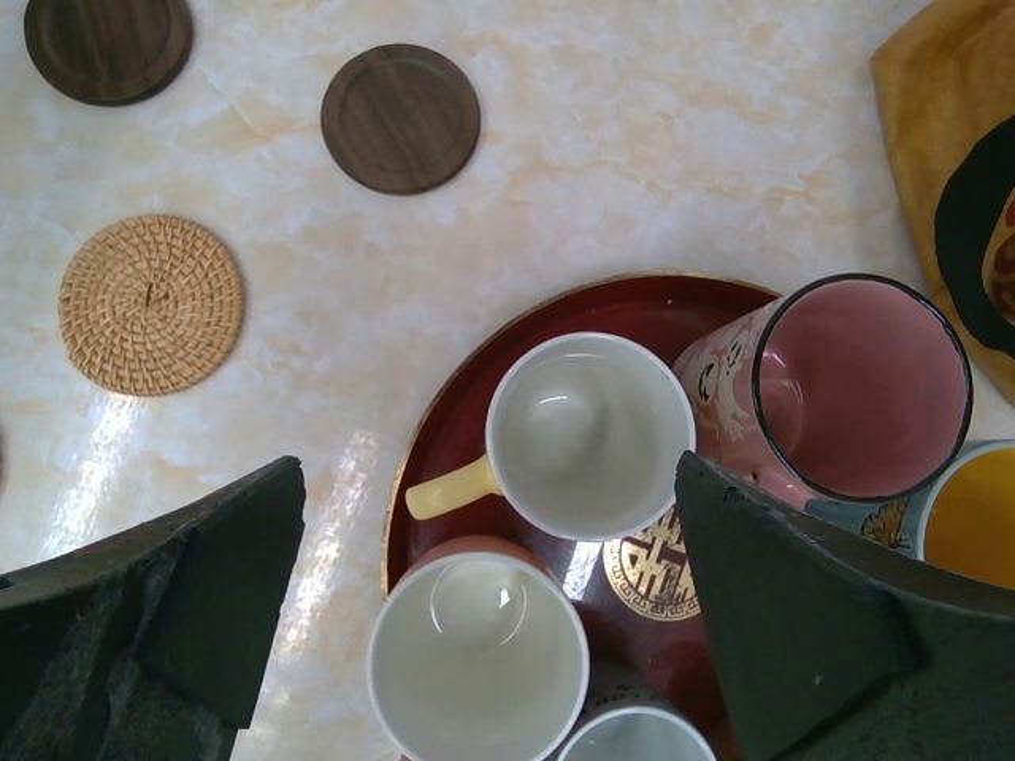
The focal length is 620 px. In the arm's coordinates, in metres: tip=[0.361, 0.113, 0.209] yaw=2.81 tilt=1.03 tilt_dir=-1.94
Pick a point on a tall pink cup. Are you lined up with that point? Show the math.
Tall pink cup: at (833, 395)
Where the gripper would land if lowered vertically: (480, 475)
Error right in the image ≈ 0.179 m
Error up in the image ≈ 0.042 m
Image right, in the arm's axes = (cos(yaw), sin(yaw)) = (cos(2.81), sin(2.81)) = (-0.946, 0.326)
Image up, in the arm's axes = (-sin(yaw), cos(yaw)) = (-0.326, -0.946)
Move = error right × image right + error up × image up = 0.179 × (-0.946, 0.326) + 0.042 × (-0.326, -0.946) = (-0.183, 0.019) m
Goal = tip + move = (0.361, 0.113) + (-0.183, 0.019) = (0.178, 0.132) m
Distance to move = √((-0.183)² + 0.019²) = 0.184 m
Lined up (within 0.02 m)? 0.184 ≥ 0.02, so no
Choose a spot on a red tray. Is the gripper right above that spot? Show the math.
Red tray: at (628, 585)
Where the gripper would land if lowered vertically: (480, 475)
Error right in the image ≈ 0.082 m
Error up in the image ≈ -0.057 m
Image right, in the arm's axes = (cos(yaw), sin(yaw)) = (cos(2.81), sin(2.81)) = (-0.946, 0.326)
Image up, in the arm's axes = (-sin(yaw), cos(yaw)) = (-0.326, -0.946)
Move = error right × image right + error up × image up = 0.082 × (-0.946, 0.326) + (-0.057) × (-0.326, -0.946) = (-0.059, 0.081) m
Goal = tip + move = (0.361, 0.113) + (-0.059, 0.081) = (0.302, 0.194) m
Distance to move = √((-0.059)² + 0.081²) = 0.100 m
Lined up (within 0.02 m)? 0.100 ≥ 0.02, so no
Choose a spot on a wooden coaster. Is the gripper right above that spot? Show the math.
Wooden coaster: at (400, 111)
Where the gripper would land if lowered vertically: (480, 475)
Error right in the image ≈ -0.046 m
Error up in the image ≈ 0.206 m
Image right, in the arm's axes = (cos(yaw), sin(yaw)) = (cos(2.81), sin(2.81)) = (-0.946, 0.326)
Image up, in the arm's axes = (-sin(yaw), cos(yaw)) = (-0.326, -0.946)
Move = error right × image right + error up × image up = -0.046 × (-0.946, 0.326) + 0.206 × (-0.326, -0.946) = (-0.024, -0.210) m
Goal = tip + move = (0.361, 0.113) + (-0.024, -0.210) = (0.337, -0.097) m
Distance to move = √((-0.024)² + (-0.210)²) = 0.211 m
Lined up (within 0.02 m)? 0.211 ≥ 0.02, so no
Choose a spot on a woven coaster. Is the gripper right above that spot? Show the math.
Woven coaster: at (153, 289)
Where the gripper would land if lowered vertically: (480, 475)
Error right in the image ≈ -0.177 m
Error up in the image ≈ 0.101 m
Image right, in the arm's axes = (cos(yaw), sin(yaw)) = (cos(2.81), sin(2.81)) = (-0.946, 0.326)
Image up, in the arm's axes = (-sin(yaw), cos(yaw)) = (-0.326, -0.946)
Move = error right × image right + error up × image up = -0.177 × (-0.946, 0.326) + 0.101 × (-0.326, -0.946) = (0.135, -0.153) m
Goal = tip + move = (0.361, 0.113) + (0.135, -0.153) = (0.496, -0.040) m
Distance to move = √(0.135² + (-0.153)²) = 0.204 m
Lined up (within 0.02 m)? 0.204 ≥ 0.02, so no
